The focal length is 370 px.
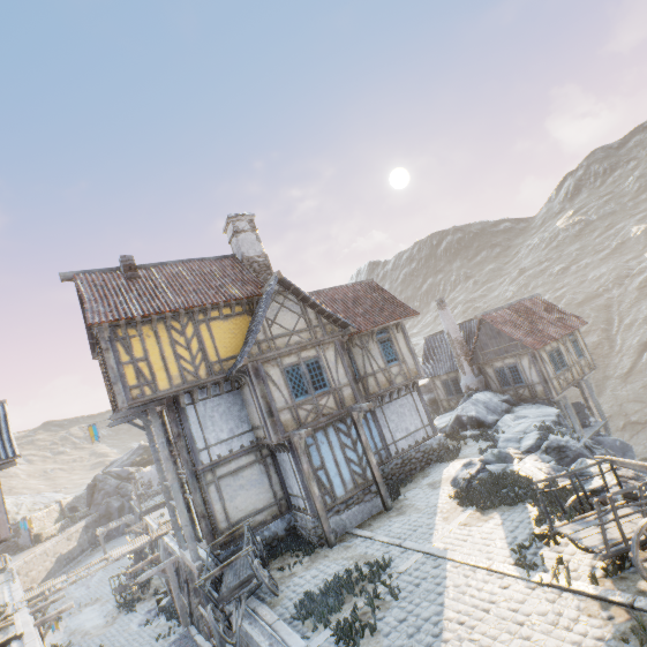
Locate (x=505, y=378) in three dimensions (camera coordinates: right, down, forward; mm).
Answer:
(11516, 3540, 22931)

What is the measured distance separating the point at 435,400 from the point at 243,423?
2003 centimetres

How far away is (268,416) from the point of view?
13.3m

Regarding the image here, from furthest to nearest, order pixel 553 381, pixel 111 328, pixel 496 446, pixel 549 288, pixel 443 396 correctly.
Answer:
pixel 549 288
pixel 443 396
pixel 553 381
pixel 496 446
pixel 111 328

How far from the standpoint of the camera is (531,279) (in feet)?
252

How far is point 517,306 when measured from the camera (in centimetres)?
2506

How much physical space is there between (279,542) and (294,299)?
9.52m

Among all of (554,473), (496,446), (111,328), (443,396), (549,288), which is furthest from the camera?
(549,288)

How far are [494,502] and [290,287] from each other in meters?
10.3

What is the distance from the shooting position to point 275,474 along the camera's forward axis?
49.5 feet

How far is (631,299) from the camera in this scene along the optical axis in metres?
48.2

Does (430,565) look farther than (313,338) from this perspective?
No

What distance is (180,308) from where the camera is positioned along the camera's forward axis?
14395mm

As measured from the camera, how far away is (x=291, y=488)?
14648mm

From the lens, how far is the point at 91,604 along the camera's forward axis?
2537 centimetres

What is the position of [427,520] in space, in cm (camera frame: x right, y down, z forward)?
(340, 649, 1189)

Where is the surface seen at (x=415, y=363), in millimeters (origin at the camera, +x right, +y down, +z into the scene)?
(4610, 2051, 18272)

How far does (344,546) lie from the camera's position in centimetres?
1233

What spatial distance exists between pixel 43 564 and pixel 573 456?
151 ft

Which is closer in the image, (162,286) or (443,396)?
(162,286)

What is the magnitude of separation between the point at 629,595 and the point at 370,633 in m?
4.93

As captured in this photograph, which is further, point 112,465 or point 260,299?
point 112,465

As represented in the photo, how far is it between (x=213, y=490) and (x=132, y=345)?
6144mm
